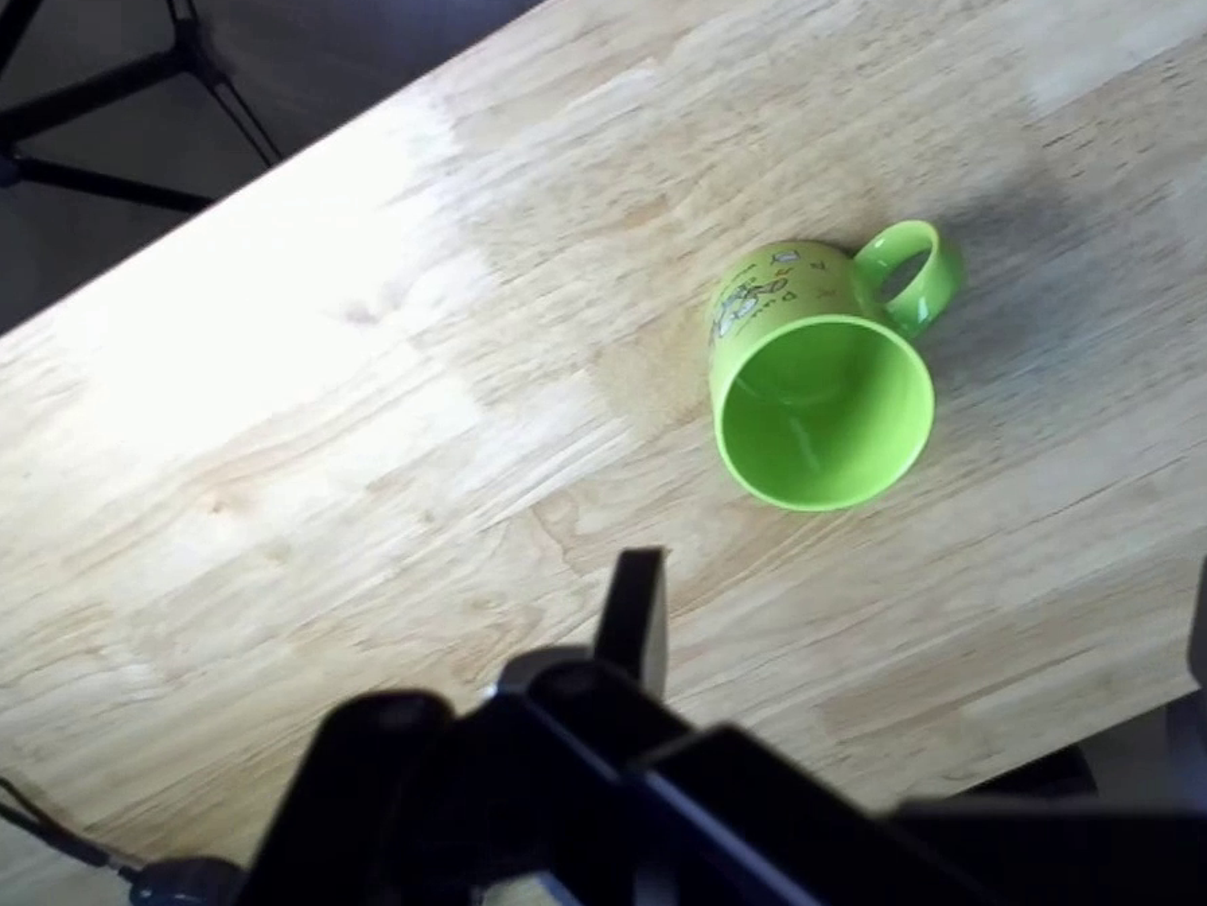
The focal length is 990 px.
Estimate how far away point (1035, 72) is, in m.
0.415
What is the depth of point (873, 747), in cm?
61.0
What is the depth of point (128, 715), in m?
0.542
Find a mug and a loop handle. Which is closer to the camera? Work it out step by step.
Mug: pixel (813, 369), depth ≈ 46.5 cm
Loop handle: pixel (945, 267), depth ≈ 37.6 cm
Comparison: 37.6 < 46.5
Answer: loop handle
